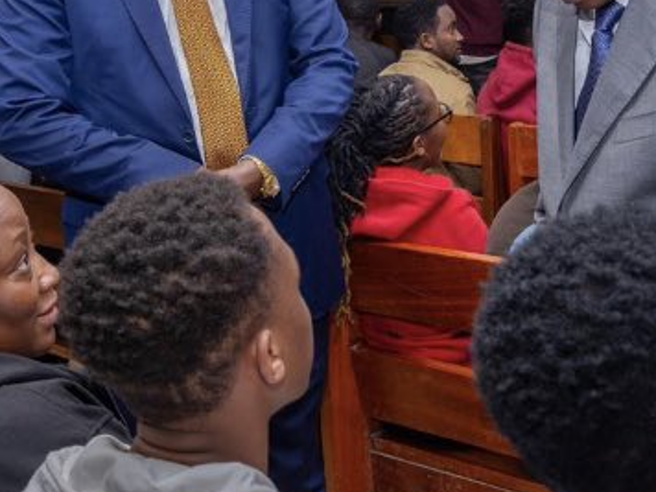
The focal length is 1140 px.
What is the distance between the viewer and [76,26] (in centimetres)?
208

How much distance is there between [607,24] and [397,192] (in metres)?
0.83

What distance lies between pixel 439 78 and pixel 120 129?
8.22 feet

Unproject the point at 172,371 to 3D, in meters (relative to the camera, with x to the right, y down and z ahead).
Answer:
(-0.16, 0.12, 1.17)

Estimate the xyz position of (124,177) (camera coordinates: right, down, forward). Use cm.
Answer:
(-36, -12, 202)

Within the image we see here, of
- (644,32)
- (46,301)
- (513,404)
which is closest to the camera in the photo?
(513,404)

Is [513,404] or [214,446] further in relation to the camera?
[214,446]

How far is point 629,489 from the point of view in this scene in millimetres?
887

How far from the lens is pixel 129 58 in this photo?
209 centimetres

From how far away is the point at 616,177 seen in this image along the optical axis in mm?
1586

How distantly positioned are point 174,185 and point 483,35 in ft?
18.3

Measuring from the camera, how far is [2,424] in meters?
1.49

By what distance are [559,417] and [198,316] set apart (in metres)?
0.43

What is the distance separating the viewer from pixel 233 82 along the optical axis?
6.99 feet

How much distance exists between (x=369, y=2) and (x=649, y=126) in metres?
4.18

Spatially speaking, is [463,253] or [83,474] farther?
[463,253]

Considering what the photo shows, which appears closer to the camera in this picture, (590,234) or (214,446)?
(590,234)

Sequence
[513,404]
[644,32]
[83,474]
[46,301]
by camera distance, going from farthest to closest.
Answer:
[46,301], [644,32], [83,474], [513,404]

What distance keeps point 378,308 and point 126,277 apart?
1213 mm

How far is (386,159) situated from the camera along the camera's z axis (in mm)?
2528

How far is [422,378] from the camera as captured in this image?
7.57 feet

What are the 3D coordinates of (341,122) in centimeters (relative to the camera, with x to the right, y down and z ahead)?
(3, -26, 243)

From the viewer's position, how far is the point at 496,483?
7.53 ft
